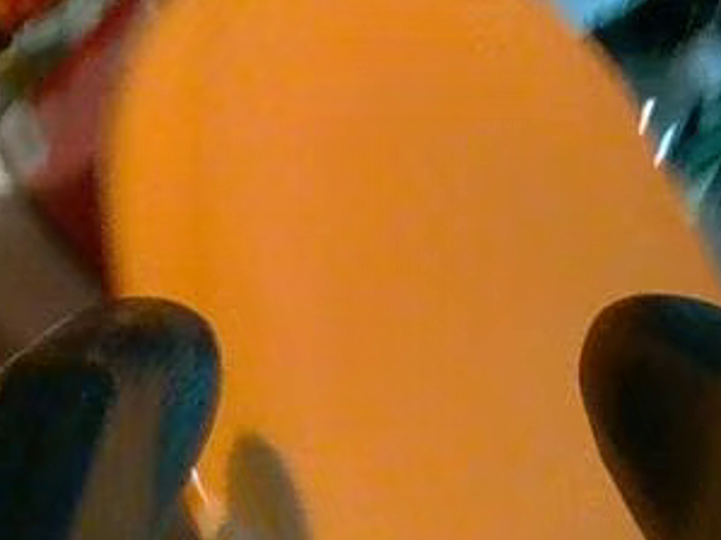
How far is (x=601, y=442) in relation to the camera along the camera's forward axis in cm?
10.6

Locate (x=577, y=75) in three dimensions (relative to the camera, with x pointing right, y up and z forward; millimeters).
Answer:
(55, 49, 249)

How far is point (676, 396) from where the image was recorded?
90mm

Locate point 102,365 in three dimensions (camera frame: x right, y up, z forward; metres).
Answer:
(-0.021, -0.008, 0.078)

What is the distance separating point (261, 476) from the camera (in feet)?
0.447

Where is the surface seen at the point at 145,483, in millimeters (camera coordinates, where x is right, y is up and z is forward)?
(-18, -18, 82)

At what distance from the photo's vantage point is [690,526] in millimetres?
88

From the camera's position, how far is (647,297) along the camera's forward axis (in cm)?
10.1

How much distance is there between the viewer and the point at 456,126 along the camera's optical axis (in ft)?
0.722

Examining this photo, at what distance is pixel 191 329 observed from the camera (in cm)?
9.8

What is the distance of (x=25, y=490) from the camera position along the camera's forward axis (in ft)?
0.210

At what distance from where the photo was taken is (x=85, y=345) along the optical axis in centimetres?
8.1
